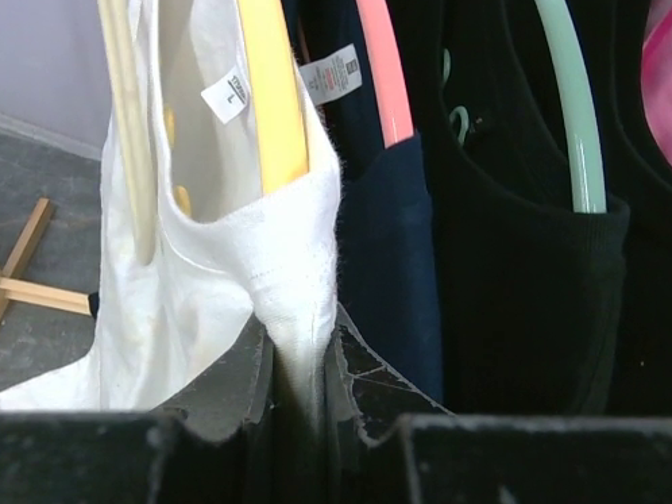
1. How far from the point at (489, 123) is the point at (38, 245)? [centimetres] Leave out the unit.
61.8
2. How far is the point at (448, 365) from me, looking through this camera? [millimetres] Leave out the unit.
253
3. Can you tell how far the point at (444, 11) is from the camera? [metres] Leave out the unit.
0.296
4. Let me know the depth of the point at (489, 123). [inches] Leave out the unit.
10.6
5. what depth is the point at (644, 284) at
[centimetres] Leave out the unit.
23.6
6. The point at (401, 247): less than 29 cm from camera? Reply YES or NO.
YES
